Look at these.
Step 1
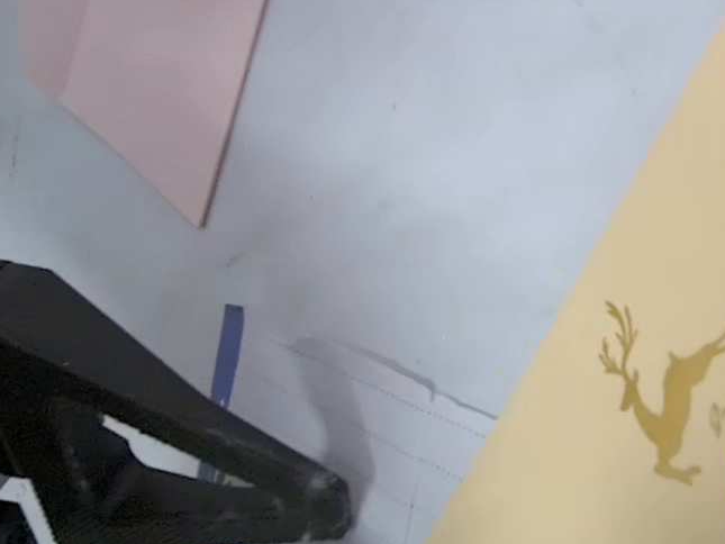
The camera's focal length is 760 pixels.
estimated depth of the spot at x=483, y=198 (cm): 14.7
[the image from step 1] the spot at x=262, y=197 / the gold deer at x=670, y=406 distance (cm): 12.6
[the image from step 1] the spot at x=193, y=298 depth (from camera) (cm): 23.2
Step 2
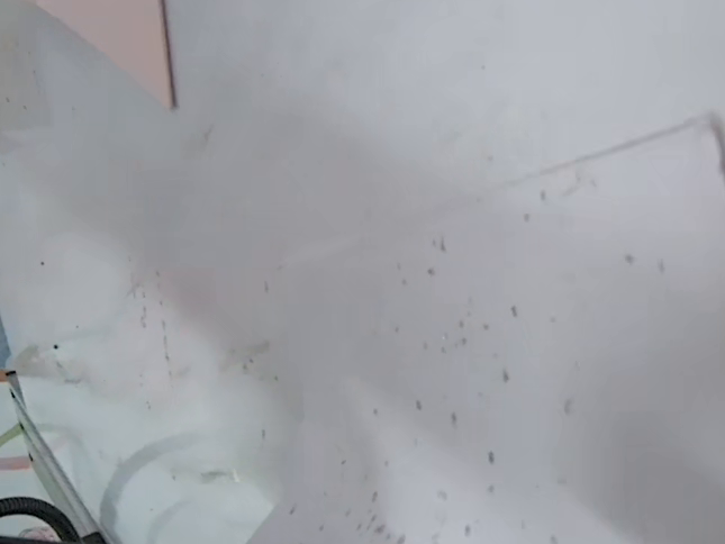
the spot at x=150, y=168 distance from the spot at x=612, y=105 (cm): 18.2
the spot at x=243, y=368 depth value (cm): 22.5
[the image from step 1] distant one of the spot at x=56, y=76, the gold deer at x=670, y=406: spot at x=56, y=76
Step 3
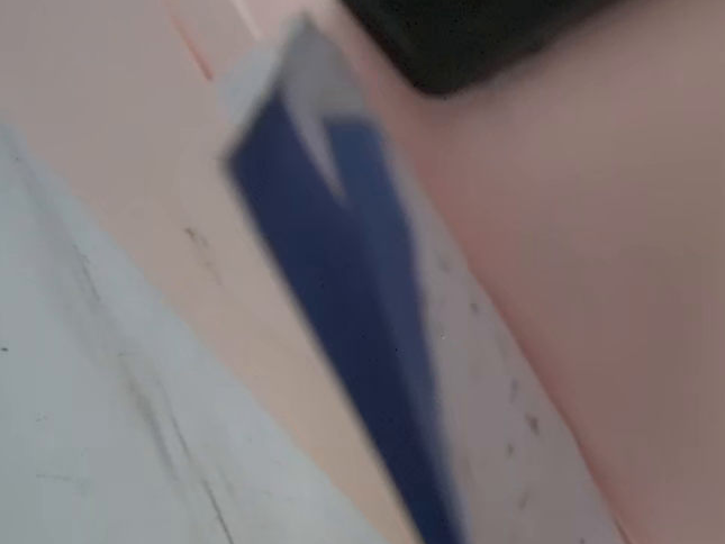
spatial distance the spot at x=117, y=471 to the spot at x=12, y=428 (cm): 2.3
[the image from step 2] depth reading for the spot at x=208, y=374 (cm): 25.4
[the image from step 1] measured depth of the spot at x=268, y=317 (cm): 20.3
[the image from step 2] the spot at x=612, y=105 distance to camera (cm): 8.8
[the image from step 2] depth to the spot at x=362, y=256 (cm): 15.0
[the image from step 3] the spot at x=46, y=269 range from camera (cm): 19.5
